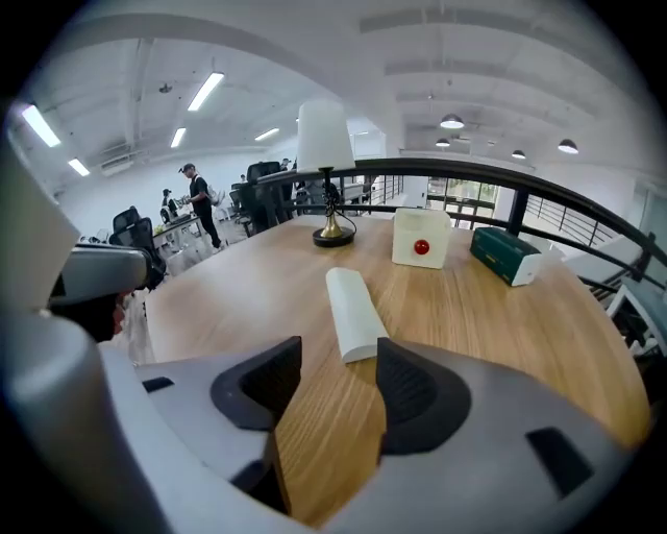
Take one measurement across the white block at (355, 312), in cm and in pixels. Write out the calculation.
Actual span ≈ 5.9 cm
Edge pixels: (332, 317), (374, 308)
Apparent span = √((374 - 332)² + (317 - 308)²) = 43 px
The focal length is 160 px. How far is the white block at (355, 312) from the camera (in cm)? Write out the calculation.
Depth = focal length · actual span / apparent span = 160 · 5.9 / 43 = 22.0 cm
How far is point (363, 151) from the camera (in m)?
4.557
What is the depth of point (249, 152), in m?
4.672
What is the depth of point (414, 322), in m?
0.206
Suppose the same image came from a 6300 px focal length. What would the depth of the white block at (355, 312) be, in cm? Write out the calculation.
Depth = focal length · actual span / apparent span = 6300 · 5.9 / 43 = 864.4 cm
